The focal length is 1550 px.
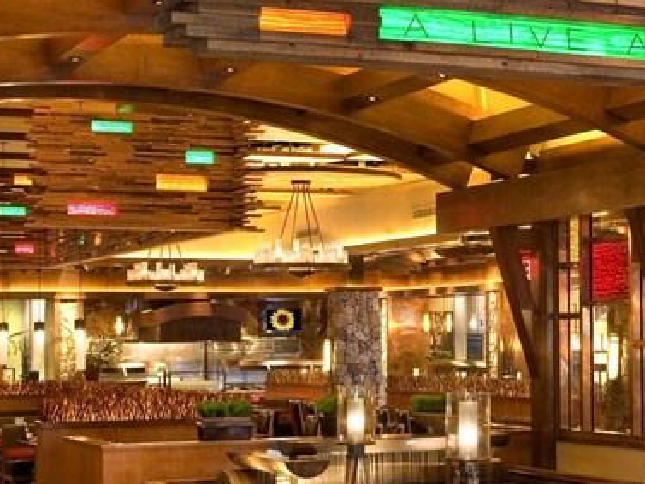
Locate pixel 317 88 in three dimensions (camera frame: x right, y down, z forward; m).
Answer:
(-0.03, -1.19, 12.11)

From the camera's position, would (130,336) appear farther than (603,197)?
Yes

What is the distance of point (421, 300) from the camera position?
27.5m

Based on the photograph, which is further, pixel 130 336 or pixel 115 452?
pixel 130 336

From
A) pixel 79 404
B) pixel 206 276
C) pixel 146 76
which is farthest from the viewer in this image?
pixel 206 276

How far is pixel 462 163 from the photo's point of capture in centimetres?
1353

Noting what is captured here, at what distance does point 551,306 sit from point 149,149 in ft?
12.3

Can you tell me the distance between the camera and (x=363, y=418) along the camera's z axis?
27.1 feet

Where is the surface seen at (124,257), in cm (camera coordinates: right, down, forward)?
(-338, 27, 2715)

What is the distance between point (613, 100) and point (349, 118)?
2430mm

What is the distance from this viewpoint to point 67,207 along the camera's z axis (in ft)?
42.5

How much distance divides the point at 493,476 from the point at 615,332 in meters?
1.83

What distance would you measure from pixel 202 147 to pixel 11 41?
85.7 inches

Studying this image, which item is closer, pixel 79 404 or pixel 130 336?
pixel 79 404

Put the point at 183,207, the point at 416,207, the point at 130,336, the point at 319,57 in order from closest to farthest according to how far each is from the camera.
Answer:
the point at 319,57 → the point at 183,207 → the point at 416,207 → the point at 130,336

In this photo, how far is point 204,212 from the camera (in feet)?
46.4

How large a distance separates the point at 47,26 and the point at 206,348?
24.2 meters

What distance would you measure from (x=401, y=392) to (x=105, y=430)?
7755mm

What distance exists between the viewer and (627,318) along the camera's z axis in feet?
41.4

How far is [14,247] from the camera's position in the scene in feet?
73.8

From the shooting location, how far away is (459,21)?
15.9ft

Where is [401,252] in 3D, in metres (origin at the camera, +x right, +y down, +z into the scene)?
(1.14, 0.15, 22.47)

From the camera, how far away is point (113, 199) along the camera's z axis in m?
13.2
